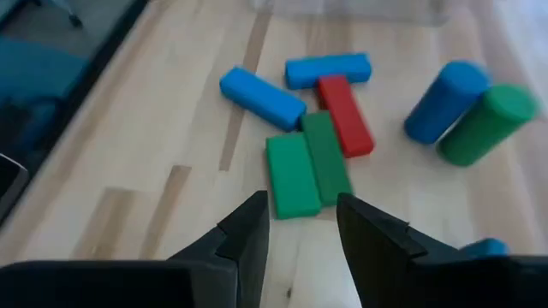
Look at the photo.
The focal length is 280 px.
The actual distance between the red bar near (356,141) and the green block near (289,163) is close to 5.3 cm.
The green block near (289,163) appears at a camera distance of 19.8 cm.
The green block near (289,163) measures 3.0 cm across.
